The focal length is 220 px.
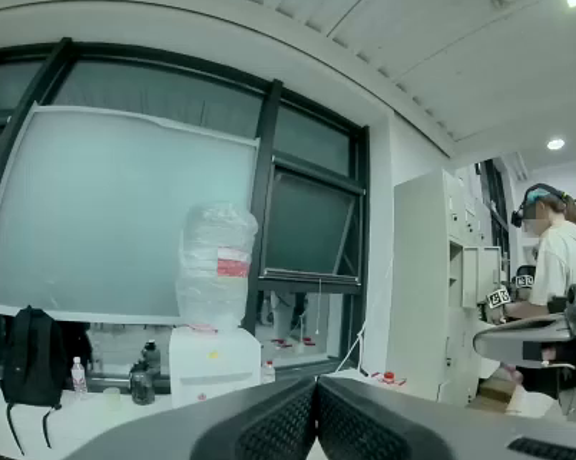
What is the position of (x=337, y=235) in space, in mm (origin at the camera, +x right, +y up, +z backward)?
(410, -43, -1776)

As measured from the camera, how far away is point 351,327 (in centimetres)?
162.4

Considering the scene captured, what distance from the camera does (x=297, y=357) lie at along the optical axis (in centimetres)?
156.2

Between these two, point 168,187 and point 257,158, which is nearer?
point 168,187

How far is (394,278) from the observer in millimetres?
1396

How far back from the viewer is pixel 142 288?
1091mm

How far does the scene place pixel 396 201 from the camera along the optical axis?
5.021 ft

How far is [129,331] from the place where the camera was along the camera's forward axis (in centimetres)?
108.7

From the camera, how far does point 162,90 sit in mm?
1360

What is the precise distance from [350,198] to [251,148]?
90.9 centimetres

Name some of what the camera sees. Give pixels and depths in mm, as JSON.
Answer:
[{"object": "dispenser", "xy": [212, 360], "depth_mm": 601}]

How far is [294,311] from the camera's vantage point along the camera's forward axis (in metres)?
1.689

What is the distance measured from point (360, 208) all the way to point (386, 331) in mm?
1022

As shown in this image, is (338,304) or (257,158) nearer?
(257,158)

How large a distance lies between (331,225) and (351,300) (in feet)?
2.134

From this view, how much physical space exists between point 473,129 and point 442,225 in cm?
181.9

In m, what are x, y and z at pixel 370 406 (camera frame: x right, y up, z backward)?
(0.031, -0.068, -0.063)

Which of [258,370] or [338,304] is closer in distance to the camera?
[258,370]
